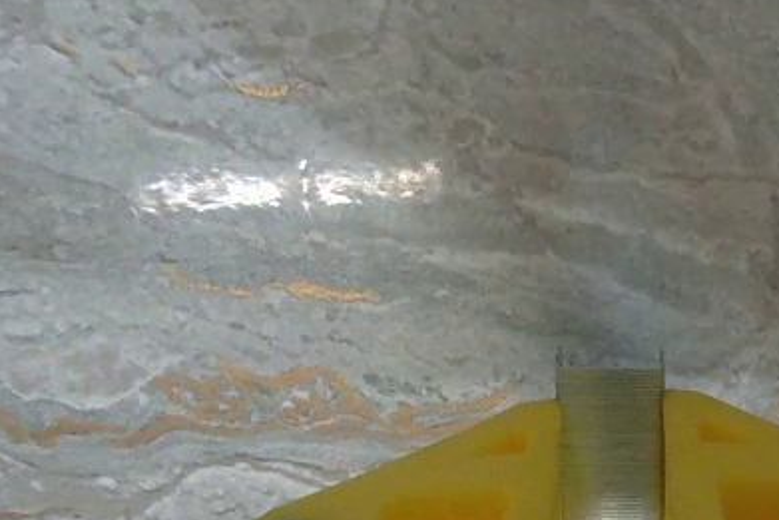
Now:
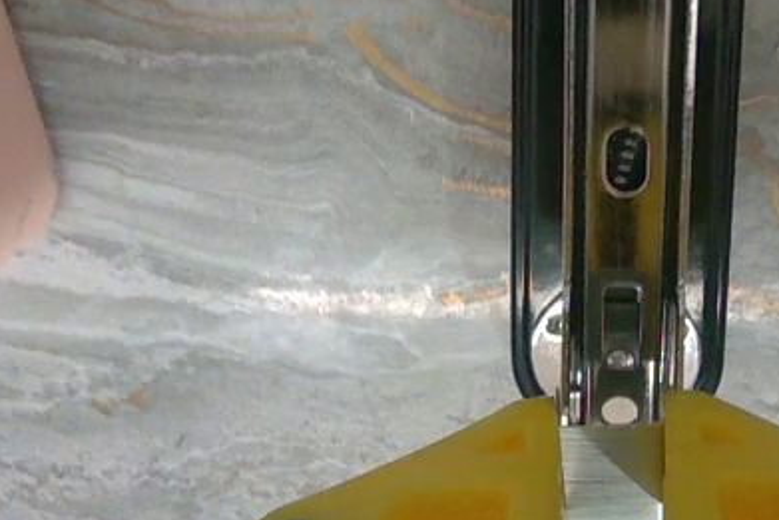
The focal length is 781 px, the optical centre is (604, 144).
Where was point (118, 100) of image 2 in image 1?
out of view
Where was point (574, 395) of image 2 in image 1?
moved
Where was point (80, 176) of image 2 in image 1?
out of view
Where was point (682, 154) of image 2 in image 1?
moved
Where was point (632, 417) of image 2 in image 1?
moved
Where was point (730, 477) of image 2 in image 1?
on the gripper
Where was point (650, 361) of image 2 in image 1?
moved
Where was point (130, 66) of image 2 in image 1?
out of view
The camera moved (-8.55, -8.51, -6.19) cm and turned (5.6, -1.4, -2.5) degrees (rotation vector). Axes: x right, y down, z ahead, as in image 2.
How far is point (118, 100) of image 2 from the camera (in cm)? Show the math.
Match in image 1: out of view, so can't triangulate
Depth by eye ≈ 13.1 cm
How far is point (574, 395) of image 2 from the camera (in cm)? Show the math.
Match in image 1: it moved, so can't triangulate
Depth by eye ≈ 9.6 cm
